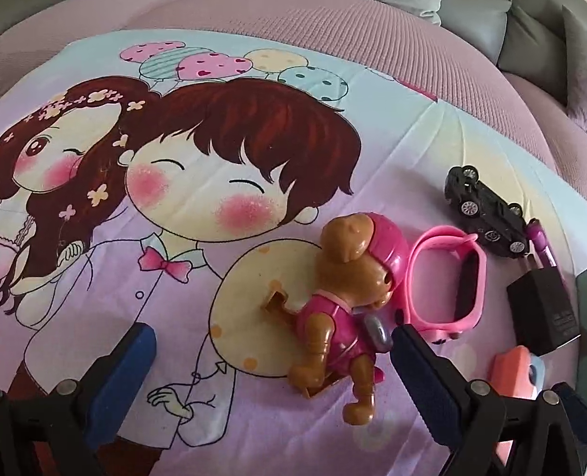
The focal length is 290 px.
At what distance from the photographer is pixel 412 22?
1.414 ft

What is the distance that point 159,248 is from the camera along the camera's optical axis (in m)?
0.126

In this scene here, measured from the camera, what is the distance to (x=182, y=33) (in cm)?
25.6

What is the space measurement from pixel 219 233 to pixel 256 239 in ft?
0.059

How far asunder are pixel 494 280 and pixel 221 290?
158 mm

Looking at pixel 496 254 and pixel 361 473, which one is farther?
pixel 496 254

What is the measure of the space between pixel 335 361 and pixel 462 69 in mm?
472

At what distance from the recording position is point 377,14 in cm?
40.1

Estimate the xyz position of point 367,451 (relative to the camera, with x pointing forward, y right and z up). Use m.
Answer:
(0.096, 0.033, -0.089)

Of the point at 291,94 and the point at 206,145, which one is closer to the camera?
the point at 206,145

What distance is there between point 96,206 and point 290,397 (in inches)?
5.29

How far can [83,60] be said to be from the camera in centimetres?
20.7

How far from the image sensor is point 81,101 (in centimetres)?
16.5

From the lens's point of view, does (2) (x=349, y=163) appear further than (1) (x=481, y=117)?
No

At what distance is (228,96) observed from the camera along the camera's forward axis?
7.29 inches

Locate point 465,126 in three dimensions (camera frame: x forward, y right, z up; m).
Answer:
(0.231, 0.166, 0.107)

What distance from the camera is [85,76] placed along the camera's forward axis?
186mm

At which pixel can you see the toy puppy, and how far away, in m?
[348, 312], 0.103 m
